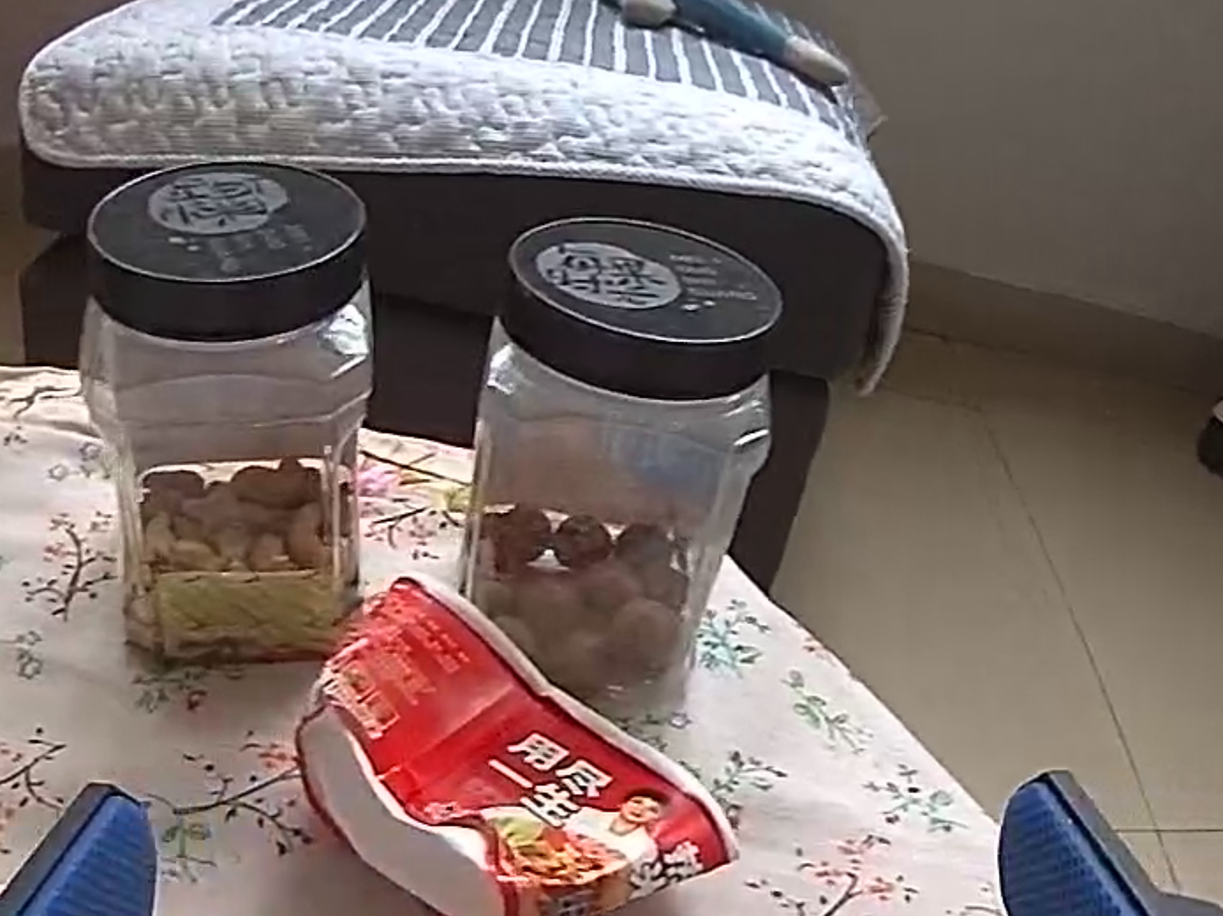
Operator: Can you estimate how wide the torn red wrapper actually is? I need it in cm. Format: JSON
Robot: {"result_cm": 12}
